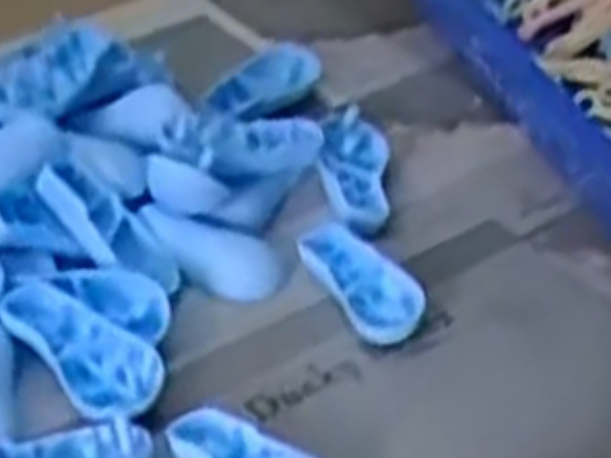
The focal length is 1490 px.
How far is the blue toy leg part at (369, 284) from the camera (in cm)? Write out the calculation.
Endpoints: (322, 225), (409, 337)
True size ~ 5.7 cm
Apparent size = sqrt((409 - 322)**2 + (337 - 225)**2) = 142 px
Distance = focal length * true size / apparent size = 1490 * 5.7 / 142 = 59.8 cm
